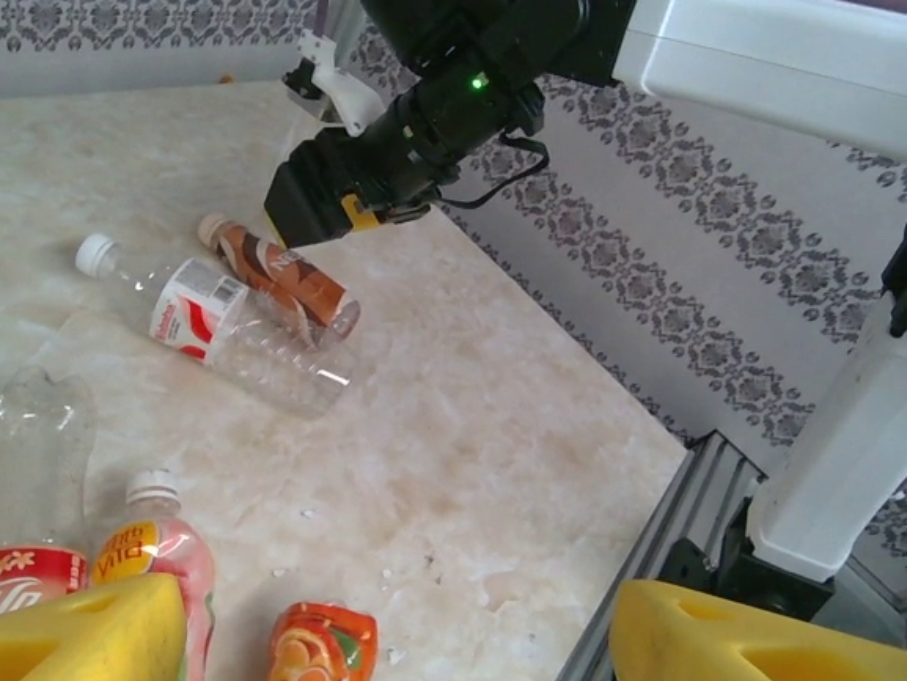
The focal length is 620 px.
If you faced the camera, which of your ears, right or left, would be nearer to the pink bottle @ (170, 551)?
Right
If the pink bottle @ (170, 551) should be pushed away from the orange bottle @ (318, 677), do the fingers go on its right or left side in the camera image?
Right
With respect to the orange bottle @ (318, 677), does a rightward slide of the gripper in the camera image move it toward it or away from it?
Away from it
